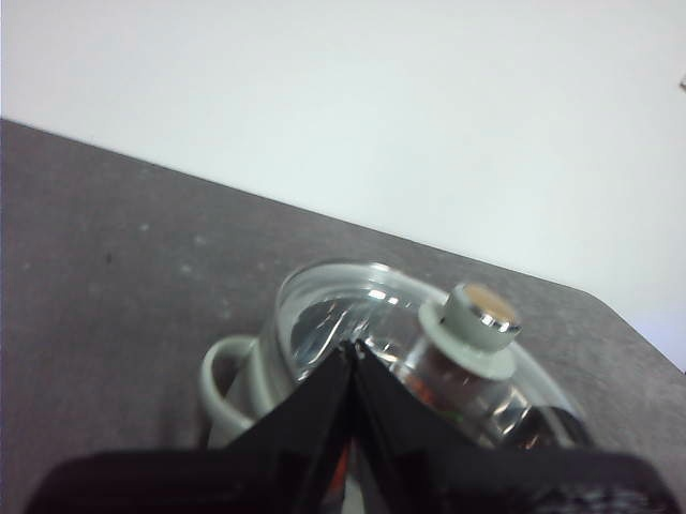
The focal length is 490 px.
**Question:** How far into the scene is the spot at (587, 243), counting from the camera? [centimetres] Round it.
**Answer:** It's 111 centimetres away.

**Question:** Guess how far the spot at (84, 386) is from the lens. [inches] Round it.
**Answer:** 14 inches or so.

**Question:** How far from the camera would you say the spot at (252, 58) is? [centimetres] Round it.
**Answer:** 70 centimetres from the camera.

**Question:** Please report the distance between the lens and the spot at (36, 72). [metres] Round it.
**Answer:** 0.63 metres, roughly.

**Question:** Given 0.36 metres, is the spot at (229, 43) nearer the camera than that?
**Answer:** no

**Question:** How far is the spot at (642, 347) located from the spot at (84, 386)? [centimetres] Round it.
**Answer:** About 102 centimetres apart.

